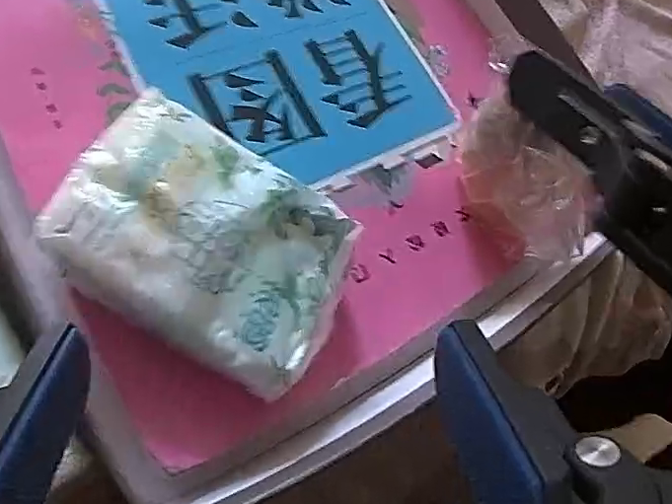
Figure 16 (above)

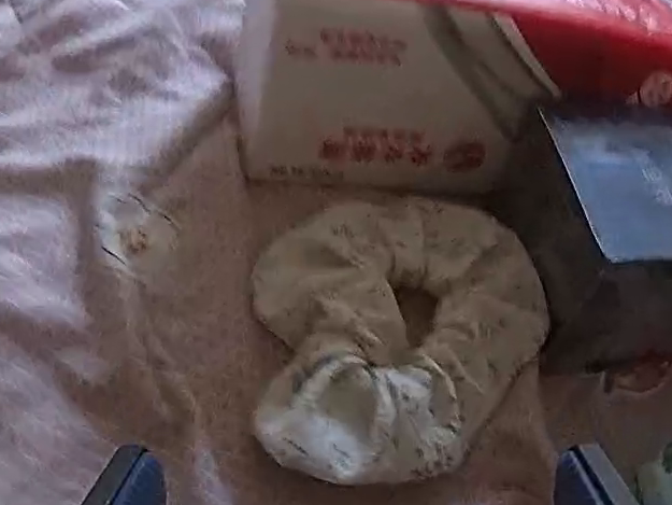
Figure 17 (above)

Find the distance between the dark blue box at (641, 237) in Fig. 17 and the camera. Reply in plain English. Roughly 19.0 cm.
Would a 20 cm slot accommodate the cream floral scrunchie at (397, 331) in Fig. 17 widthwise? Yes.
